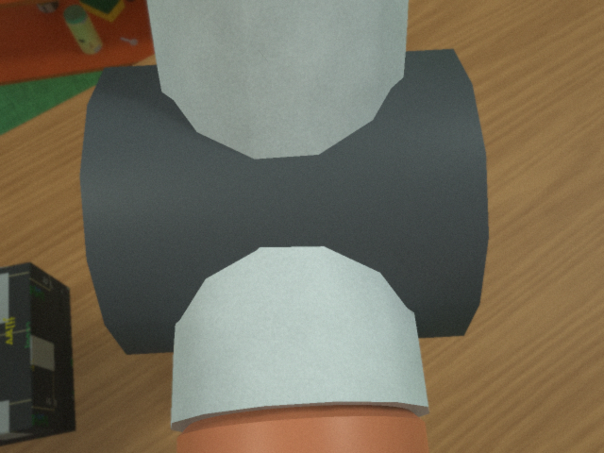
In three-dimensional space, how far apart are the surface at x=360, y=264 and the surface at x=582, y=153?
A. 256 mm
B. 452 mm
B
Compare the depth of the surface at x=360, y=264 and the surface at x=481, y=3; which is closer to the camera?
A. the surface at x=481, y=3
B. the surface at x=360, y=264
B
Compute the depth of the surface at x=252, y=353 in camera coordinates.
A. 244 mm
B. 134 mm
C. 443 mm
B
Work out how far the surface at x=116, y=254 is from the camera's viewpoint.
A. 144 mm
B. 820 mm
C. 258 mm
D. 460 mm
A
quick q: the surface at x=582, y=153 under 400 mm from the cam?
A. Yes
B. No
B
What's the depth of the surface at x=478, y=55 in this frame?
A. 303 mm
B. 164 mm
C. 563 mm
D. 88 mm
C
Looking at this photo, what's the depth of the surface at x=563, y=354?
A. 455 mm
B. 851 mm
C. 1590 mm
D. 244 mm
A
